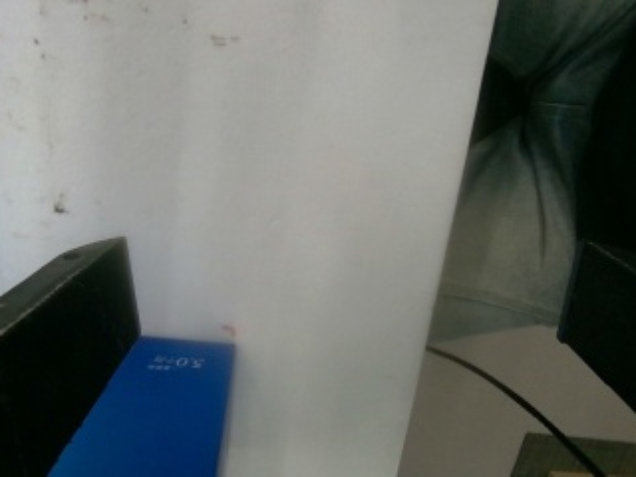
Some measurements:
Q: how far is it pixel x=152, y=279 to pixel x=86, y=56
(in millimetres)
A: 142 mm
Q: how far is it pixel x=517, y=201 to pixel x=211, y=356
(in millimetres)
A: 332 mm
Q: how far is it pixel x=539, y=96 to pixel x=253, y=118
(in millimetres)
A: 321 mm
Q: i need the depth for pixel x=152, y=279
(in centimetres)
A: Somewhere near 28.9 cm.
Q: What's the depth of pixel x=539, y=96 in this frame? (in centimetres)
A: Approximately 43.7 cm.
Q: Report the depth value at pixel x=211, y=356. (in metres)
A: I'd estimate 0.286 m.
